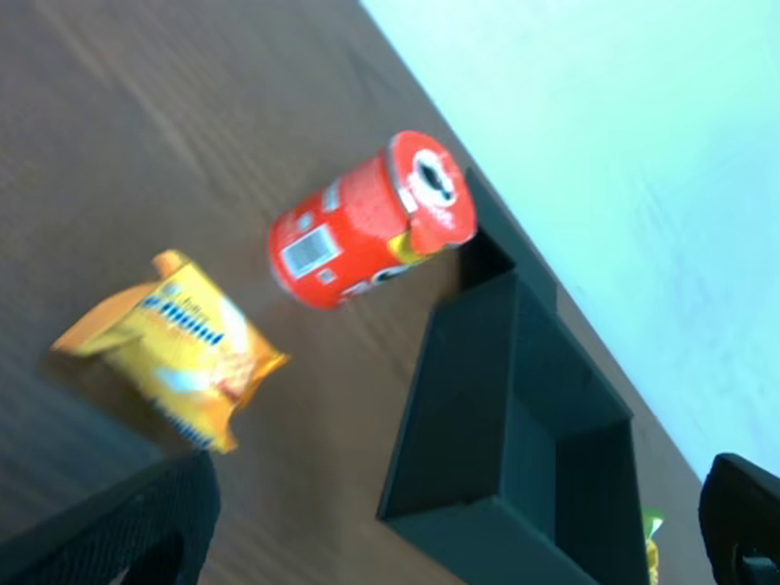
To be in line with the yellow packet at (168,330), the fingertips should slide 114 mm to the left.
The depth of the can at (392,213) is 262 mm.
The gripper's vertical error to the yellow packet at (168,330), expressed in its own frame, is 33 mm down.
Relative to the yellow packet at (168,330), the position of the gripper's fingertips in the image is lower.
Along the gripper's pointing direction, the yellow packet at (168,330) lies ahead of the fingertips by 110 mm.
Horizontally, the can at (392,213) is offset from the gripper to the left.
